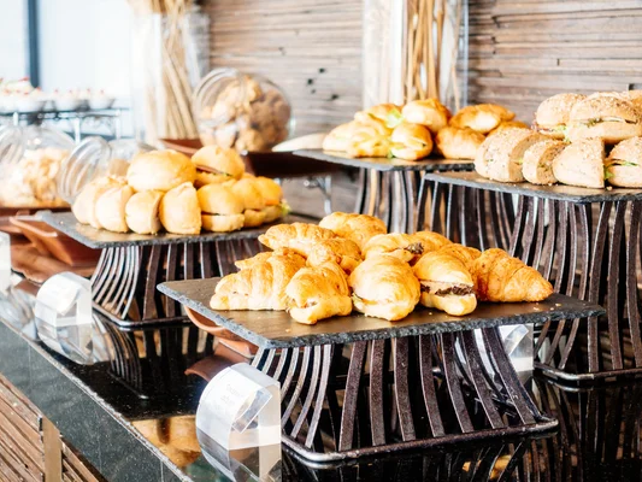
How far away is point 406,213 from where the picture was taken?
3326mm

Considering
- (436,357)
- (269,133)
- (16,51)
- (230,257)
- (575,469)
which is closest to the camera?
(575,469)

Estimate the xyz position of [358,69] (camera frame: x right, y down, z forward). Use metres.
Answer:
(0.18, -0.83, 5.04)

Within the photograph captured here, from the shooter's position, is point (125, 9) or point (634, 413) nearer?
point (634, 413)

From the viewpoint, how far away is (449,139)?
10.5 feet

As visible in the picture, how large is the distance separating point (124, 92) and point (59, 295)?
641cm

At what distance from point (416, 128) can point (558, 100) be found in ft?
2.46

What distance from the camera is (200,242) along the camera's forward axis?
251 centimetres

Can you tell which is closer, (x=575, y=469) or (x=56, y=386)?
(x=575, y=469)

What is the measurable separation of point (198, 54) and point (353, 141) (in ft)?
7.22

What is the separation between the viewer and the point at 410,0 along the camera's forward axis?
3.79 meters

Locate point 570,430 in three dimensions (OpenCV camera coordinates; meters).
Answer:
(0.41, 0.31, 1.71)

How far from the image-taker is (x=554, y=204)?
233cm

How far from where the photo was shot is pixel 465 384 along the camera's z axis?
181cm

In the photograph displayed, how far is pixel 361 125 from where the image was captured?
3.34 m

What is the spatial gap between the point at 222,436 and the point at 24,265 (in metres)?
1.60

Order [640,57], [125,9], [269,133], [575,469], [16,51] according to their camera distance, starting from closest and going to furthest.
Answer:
[575,469] → [640,57] → [269,133] → [125,9] → [16,51]

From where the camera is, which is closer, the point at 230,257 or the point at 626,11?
the point at 230,257

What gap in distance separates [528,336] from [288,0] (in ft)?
12.9

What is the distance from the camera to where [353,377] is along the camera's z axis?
5.22 feet

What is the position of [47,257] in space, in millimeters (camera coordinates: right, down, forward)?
(-779, 46, 2967)

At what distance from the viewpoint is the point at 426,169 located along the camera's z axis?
3.03m

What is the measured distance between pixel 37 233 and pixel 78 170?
0.22 meters
